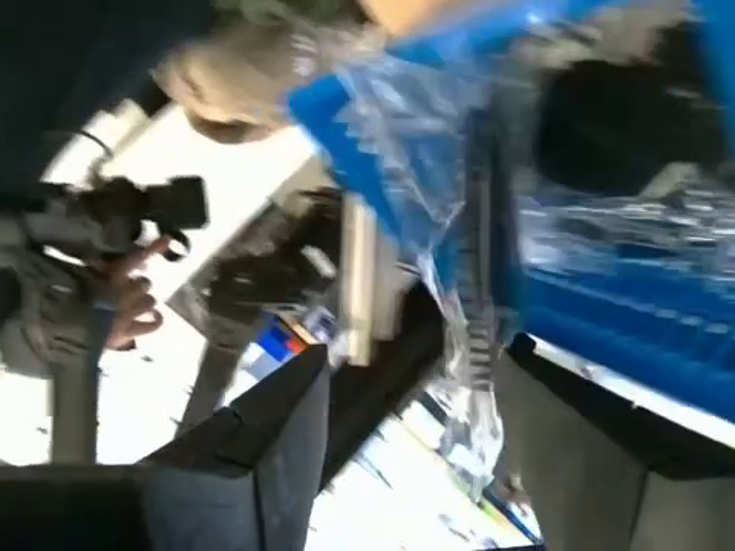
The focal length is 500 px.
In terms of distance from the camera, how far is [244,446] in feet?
0.21

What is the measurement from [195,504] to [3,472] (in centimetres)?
1.5

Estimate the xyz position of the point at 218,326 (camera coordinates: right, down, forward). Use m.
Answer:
(-0.118, 0.041, 0.397)

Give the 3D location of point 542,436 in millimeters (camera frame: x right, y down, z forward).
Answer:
(29, 27, 84)

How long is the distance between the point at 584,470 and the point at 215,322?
35.8 cm

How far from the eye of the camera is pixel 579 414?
0.239 ft

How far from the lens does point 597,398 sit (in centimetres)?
7.9

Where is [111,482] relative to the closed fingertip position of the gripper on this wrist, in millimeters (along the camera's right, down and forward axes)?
(-28, -5, -74)

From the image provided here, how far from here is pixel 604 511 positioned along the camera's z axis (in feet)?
0.22

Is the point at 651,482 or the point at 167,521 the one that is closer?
the point at 167,521

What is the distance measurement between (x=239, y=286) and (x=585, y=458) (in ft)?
1.15

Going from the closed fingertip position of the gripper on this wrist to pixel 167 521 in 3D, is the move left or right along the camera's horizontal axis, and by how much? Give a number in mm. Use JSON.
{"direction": "left", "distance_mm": 25}

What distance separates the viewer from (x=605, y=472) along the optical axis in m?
0.07

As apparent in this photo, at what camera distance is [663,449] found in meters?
0.06

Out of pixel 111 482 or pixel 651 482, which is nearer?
pixel 111 482

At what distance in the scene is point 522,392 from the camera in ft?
0.30

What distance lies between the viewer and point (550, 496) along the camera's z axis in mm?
82

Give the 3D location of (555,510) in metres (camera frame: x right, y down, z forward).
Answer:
(0.030, 0.038, 0.081)

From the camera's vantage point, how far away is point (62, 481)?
0.04 meters

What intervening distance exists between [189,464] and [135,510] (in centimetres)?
2.4

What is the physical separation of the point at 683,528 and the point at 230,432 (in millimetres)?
55

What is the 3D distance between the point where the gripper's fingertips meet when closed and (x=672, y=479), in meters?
0.06
